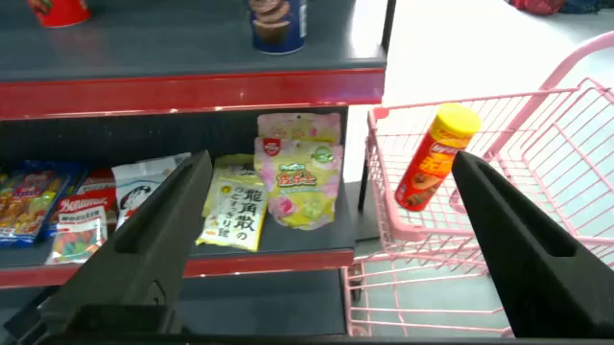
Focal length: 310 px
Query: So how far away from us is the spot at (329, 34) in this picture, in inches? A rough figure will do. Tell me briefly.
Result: Maybe 16 inches.
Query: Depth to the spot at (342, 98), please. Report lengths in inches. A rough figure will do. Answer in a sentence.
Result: Its depth is about 14 inches.
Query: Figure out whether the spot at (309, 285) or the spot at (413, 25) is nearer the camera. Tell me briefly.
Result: The spot at (309, 285), I think.
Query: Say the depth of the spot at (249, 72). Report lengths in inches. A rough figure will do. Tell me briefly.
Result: Close to 14 inches.
